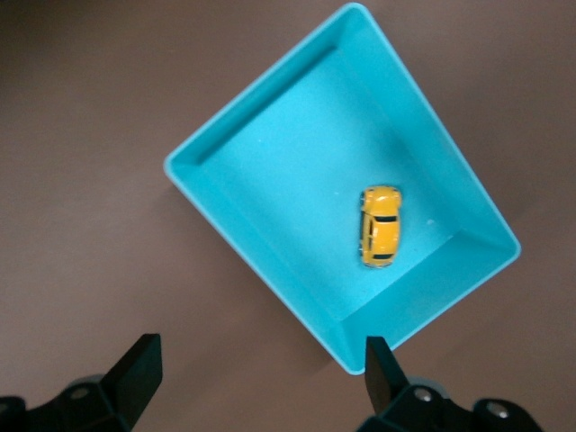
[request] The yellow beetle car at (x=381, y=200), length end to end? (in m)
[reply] 0.108 metres.
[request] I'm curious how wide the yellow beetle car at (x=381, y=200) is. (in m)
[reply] 0.046 metres.
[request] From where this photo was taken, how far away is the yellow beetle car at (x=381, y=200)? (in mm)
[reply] 441 millimetres.
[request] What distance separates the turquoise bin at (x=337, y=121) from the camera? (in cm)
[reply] 44.0 centimetres.
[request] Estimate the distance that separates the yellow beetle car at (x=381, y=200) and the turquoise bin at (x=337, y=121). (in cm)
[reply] 11.4 centimetres.
